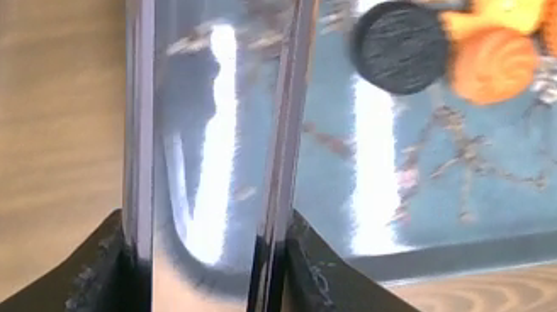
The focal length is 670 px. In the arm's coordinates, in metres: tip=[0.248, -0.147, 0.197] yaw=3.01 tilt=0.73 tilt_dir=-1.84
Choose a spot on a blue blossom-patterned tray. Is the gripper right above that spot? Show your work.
Blue blossom-patterned tray: at (423, 185)
Spot straight below the gripper: (164, 120)
Offset right in the picture ≈ 0.137 m
Offset up in the picture ≈ -0.037 m
Picture right, in the arm's axes = (cos(yaw), sin(yaw)) = (cos(3.01), sin(3.01)) = (-0.991, 0.131)
Picture up, in the arm's axes = (-sin(yaw), cos(yaw)) = (-0.131, -0.991)
Move = offset right * picture right + offset up * picture up = 0.137 * (-0.991, 0.131) + (-0.037) * (-0.131, -0.991) = (-0.131, 0.055) m
Target = tip + move = (0.248, -0.147) + (-0.131, 0.055) = (0.117, -0.092) m
Length of the move = sqrt((-0.131)^2 + 0.055^2) = 0.142 m
Lined up (within 0.02 m)? 0.142 >= 0.02, so no
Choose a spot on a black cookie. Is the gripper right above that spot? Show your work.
Black cookie: at (401, 44)
Spot straight below the gripper: (164, 120)
Offset right in the picture ≈ 0.114 m
Offset up in the picture ≈ 0.036 m
Picture right, in the arm's axes = (cos(yaw), sin(yaw)) = (cos(3.01), sin(3.01)) = (-0.991, 0.131)
Picture up, in the arm's axes = (-sin(yaw), cos(yaw)) = (-0.131, -0.991)
Move = offset right * picture right + offset up * picture up = 0.114 * (-0.991, 0.131) + 0.036 * (-0.131, -0.991) = (-0.118, -0.021) m
Target = tip + move = (0.248, -0.147) + (-0.118, -0.021) = (0.130, -0.168) m
Length of the move = sqrt((-0.118)^2 + (-0.021)^2) = 0.120 m
Lined up (within 0.02 m)? 0.120 >= 0.02, so no
